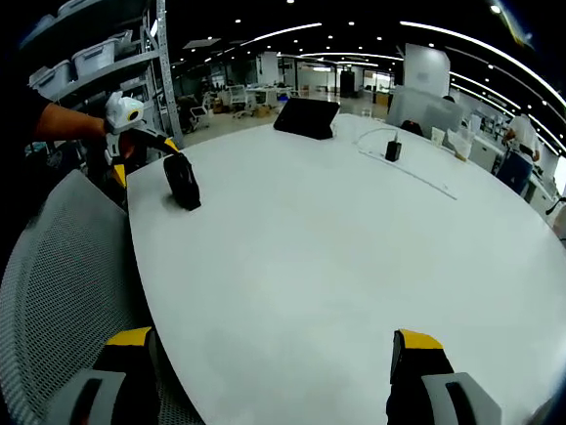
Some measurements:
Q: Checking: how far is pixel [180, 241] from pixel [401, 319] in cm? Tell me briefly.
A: About 30.3 centimeters.
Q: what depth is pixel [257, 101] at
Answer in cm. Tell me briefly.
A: Maybe 380.3 centimeters.
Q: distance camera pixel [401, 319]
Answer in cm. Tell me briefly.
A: 17.3 centimeters.
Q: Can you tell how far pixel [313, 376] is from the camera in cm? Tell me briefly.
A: Roughly 13.7 centimeters.
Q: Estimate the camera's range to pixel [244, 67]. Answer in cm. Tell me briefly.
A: Close to 455.7 centimeters.
